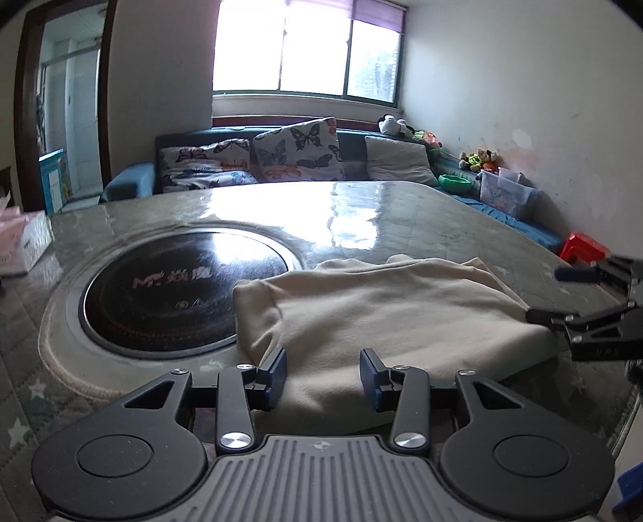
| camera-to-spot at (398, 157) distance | 2.202 m |
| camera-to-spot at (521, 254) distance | 0.421 m |
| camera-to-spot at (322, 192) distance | 0.584 m |
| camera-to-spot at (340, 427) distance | 0.142 m |
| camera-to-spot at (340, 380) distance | 0.158 m |
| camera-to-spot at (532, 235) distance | 1.478 m |
